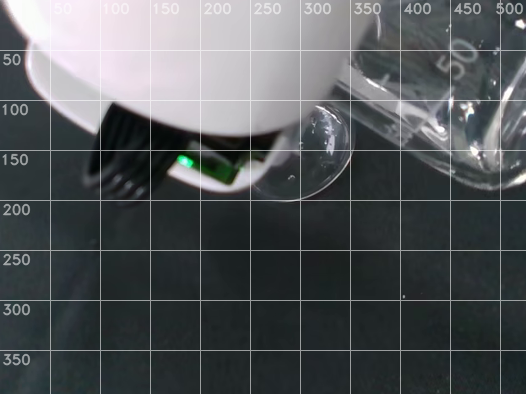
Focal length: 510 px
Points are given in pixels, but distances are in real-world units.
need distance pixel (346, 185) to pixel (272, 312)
Approx. 0.063 meters

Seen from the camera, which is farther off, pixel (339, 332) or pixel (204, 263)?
Pixel (204, 263)

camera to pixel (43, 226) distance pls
Approx. 0.291 meters

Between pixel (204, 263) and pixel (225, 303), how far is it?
Approx. 0.023 meters

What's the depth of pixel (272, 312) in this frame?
Approx. 0.215 meters

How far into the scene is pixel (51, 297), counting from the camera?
Approx. 0.268 meters

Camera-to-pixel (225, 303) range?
Approx. 0.226 meters

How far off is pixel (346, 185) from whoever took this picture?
Approx. 0.224 meters

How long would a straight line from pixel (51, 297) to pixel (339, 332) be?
Approx. 0.154 meters

